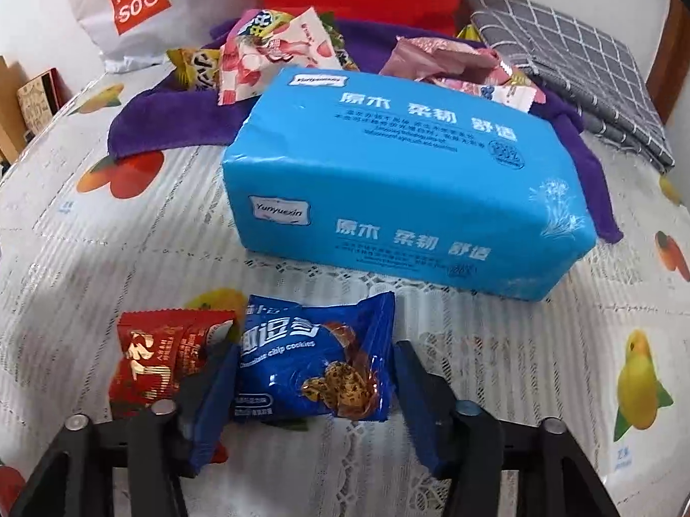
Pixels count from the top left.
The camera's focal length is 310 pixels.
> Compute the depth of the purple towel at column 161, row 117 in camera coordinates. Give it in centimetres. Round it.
18
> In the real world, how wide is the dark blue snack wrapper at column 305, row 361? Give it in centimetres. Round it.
5
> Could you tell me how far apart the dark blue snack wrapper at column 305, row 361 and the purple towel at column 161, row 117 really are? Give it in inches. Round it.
8
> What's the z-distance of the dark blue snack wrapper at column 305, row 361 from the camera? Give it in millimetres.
105
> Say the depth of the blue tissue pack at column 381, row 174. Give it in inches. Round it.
4
